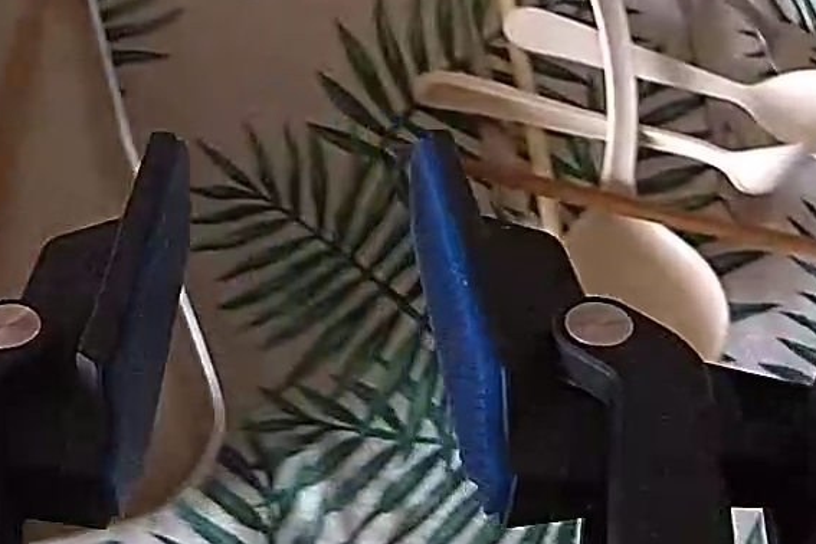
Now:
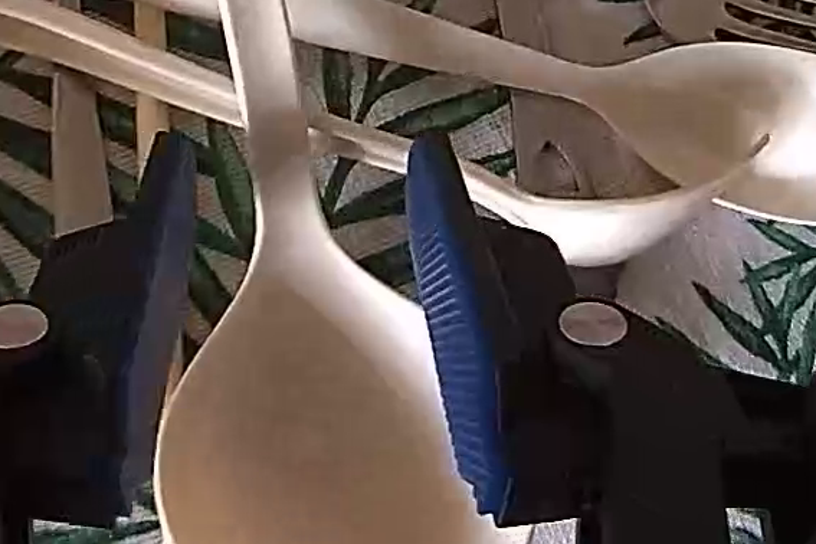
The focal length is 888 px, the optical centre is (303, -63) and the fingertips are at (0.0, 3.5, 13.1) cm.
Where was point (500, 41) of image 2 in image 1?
[706, 72]
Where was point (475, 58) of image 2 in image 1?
[695, 80]
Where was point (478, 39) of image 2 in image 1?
[696, 71]
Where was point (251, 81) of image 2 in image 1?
[618, 104]
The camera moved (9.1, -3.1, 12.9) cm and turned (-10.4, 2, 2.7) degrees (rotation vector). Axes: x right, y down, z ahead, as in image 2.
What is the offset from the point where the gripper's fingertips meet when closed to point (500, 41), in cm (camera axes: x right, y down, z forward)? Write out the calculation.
Same point in image 1: (706, 72)
Lens distortion: too large to triangulate
Depth ~ 15.6 cm
Right of the camera = (x - centre x) * depth / focal length = (500 - 303) * 15.6 / 888 = 3.5 cm
Down from the camera = (y - centre y) * depth / focal length = (41 - (-63)) * 15.6 / 888 = 1.8 cm
From the fingertips = (right, down, depth) - fingertips = (3.5, 1.8, 15.6) - (0.0, 3.5, 13.1) = (3.5, -1.7, 2.5) cm
Between the fingers? no
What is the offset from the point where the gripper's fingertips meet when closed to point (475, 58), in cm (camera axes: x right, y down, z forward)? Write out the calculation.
Same point in image 1: (695, 80)
Lens distortion: too large to triangulate
Depth ~ 15.4 cm
Right of the camera = (x - centre x) * depth / focal length = (475 - 303) * 15.4 / 888 = 3.0 cm
Down from the camera = (y - centre y) * depth / focal length = (58 - (-63)) * 15.4 / 888 = 2.1 cm
From the fingertips = (right, down, depth) - fingertips = (3.0, 2.1, 15.4) - (0.0, 3.5, 13.1) = (3.0, -1.4, 2.3) cm
Between the fingers? no
